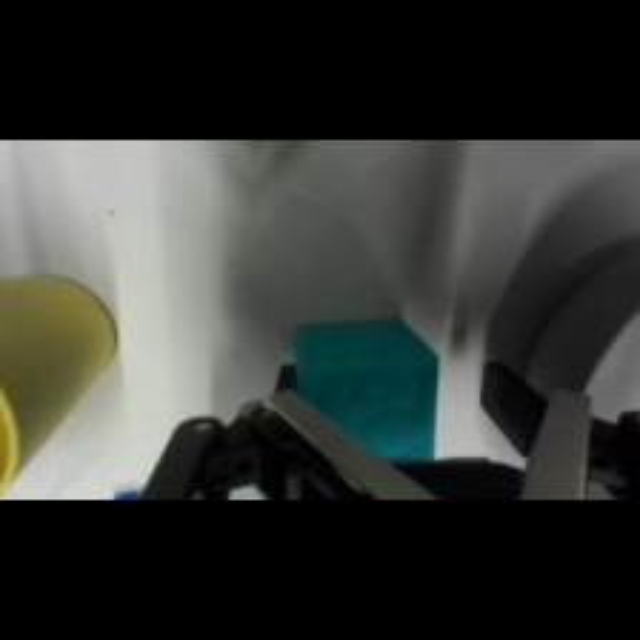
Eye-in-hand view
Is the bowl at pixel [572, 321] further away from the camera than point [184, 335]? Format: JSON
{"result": false}
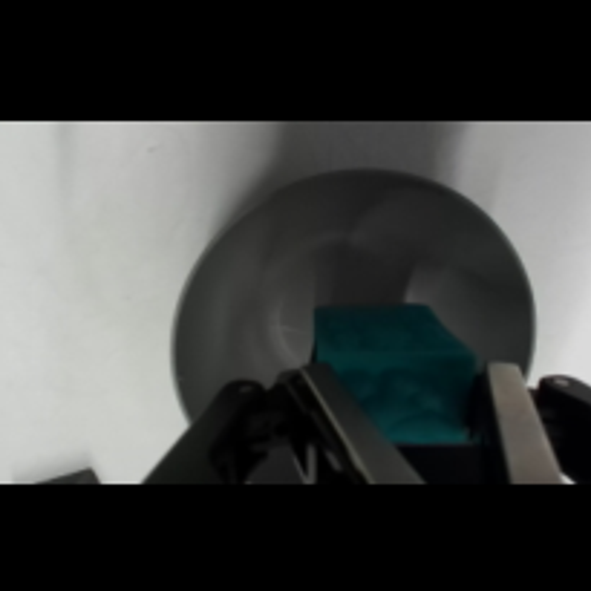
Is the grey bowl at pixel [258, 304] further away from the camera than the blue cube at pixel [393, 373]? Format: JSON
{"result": true}
